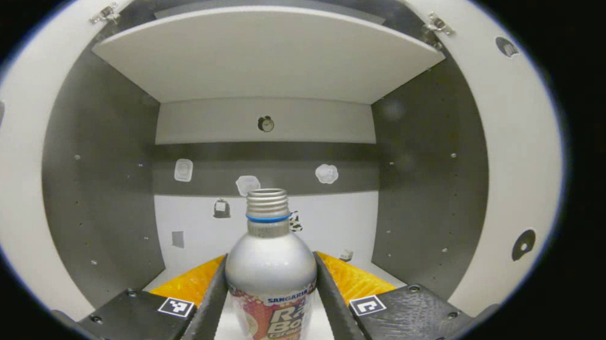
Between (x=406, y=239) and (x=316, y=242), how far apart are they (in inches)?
7.13

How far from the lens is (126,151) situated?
0.683 ft

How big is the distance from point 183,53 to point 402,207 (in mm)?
451

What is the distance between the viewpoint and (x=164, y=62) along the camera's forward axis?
178 millimetres

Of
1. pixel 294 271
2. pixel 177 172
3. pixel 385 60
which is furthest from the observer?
pixel 177 172

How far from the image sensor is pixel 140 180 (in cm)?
25.1

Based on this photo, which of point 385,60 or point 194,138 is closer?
point 385,60

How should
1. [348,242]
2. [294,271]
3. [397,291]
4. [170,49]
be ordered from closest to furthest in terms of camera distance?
[397,291] < [294,271] < [170,49] < [348,242]

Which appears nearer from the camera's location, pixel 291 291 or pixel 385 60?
pixel 291 291

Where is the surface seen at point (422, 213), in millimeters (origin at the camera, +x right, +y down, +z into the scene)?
(203, 81, 274)

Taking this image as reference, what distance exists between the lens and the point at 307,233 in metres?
0.366

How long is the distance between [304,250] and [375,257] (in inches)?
14.45

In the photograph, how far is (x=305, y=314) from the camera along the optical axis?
0.107 m

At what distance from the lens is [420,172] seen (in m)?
0.283

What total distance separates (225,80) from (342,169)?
29.3cm

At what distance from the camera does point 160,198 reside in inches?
11.67

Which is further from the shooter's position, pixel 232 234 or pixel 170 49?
pixel 232 234

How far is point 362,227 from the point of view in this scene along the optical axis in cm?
39.8

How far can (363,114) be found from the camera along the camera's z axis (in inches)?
16.35

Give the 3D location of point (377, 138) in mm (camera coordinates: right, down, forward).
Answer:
(170, -80, 409)

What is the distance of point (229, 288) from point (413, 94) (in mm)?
387

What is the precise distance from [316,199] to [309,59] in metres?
0.282

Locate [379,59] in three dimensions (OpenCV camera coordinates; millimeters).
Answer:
(123, -184, 230)
